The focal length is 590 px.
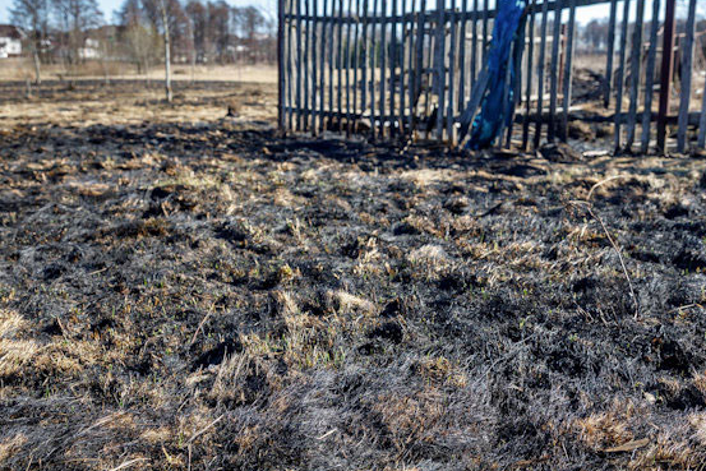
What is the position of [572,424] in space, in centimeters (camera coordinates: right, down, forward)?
(86, 74, 224)

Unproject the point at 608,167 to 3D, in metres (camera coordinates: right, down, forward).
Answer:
(2.87, -0.76, 6.49)

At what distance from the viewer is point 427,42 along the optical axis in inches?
376

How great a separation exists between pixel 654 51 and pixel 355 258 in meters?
4.78

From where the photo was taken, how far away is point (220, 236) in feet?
15.0

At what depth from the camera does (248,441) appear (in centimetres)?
221

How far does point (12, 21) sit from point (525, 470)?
1510 inches

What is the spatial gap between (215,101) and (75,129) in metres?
7.26

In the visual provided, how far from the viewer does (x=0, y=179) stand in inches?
260

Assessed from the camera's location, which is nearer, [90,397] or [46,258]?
[90,397]

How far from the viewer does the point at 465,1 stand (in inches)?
314

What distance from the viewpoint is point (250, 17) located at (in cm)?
5789

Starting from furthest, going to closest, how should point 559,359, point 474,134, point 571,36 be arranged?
1. point 474,134
2. point 571,36
3. point 559,359

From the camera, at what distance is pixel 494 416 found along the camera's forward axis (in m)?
2.32

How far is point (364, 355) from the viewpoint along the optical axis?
2.83 meters

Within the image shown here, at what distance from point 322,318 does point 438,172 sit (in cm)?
377

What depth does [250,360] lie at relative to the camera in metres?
2.80

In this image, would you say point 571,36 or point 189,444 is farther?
point 571,36

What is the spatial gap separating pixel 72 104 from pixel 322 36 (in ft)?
32.7

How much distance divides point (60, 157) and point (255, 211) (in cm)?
402

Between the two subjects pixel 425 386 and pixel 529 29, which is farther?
pixel 529 29

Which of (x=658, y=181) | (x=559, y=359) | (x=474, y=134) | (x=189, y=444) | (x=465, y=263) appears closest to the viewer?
(x=189, y=444)

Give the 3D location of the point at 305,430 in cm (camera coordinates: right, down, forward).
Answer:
(-18, 76, 227)
